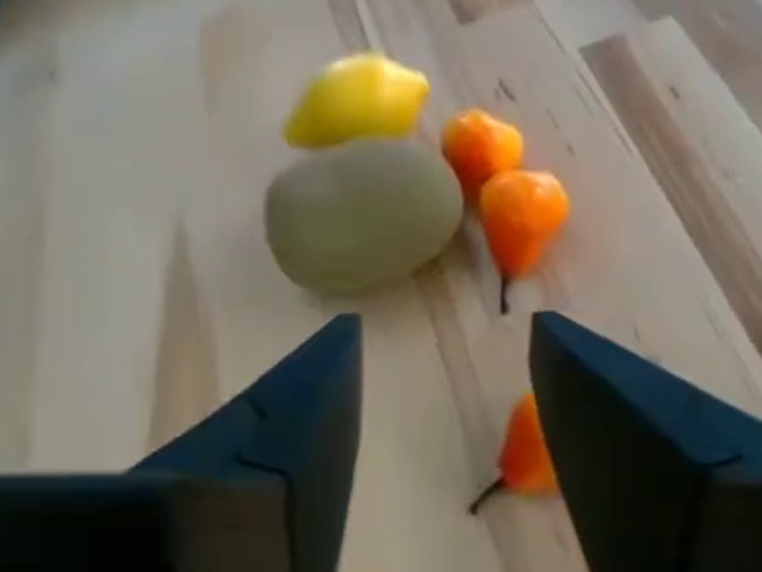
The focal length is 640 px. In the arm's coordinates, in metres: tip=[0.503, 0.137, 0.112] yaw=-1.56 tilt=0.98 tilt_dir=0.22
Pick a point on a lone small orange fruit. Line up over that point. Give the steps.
Lone small orange fruit: at (525, 443)
Where the gripper would land: (532, 464)
Gap right in the picture ~ 0.000 m
Gap up in the picture ~ 0.005 m
Picture right, in the arm's axes = (cos(yaw), sin(yaw)) = (cos(-1.56), sin(-1.56)) = (0.011, -1.000)
Picture up, in the arm's axes = (-sin(yaw), cos(yaw)) = (1.000, 0.011)
Move = gap right * picture right + gap up * picture up = 0.000 * (0.011, -1.000) + 0.005 * (1.000, 0.011) = (0.005, 0.000) m
New position = tip + move = (0.503, 0.137) + (0.005, 0.000) = (0.508, 0.137) m
Length of the move = sqrt(0.005**2 + 0.000**2) = 0.005 m
Lined up before the move (within 0.02 m)? 0.005 < 0.02, so yes
